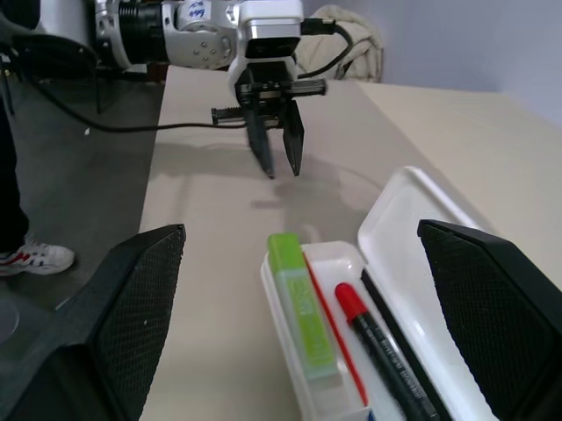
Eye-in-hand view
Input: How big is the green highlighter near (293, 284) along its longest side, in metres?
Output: 0.118 m
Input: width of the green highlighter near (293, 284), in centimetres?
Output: 2.7 cm
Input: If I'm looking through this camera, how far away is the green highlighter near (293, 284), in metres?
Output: 0.276 m
